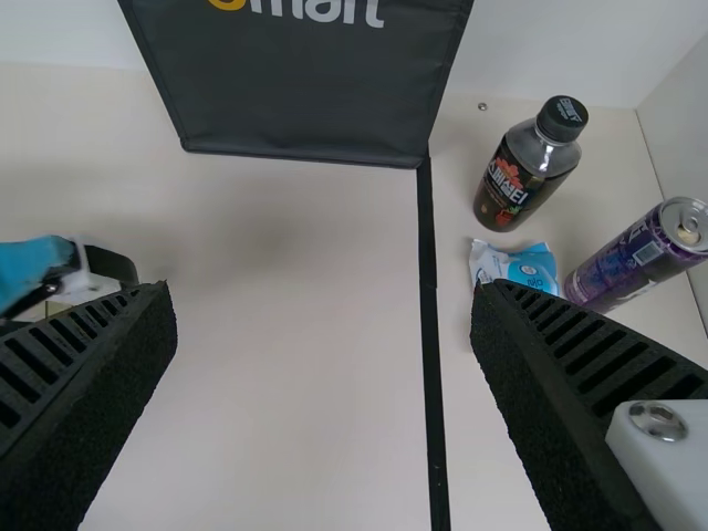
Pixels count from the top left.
estimated depth of the spot at (x=628, y=282):
39.9 cm.
nearer the camera, the spot at (x=651, y=413) or the spot at (x=157, y=477):
The spot at (x=651, y=413).
the spot at (x=2, y=398) depth (from camera):
7.0 cm.
farther one between the spot at (x=384, y=485) and the spot at (x=272, y=110):
The spot at (x=272, y=110).
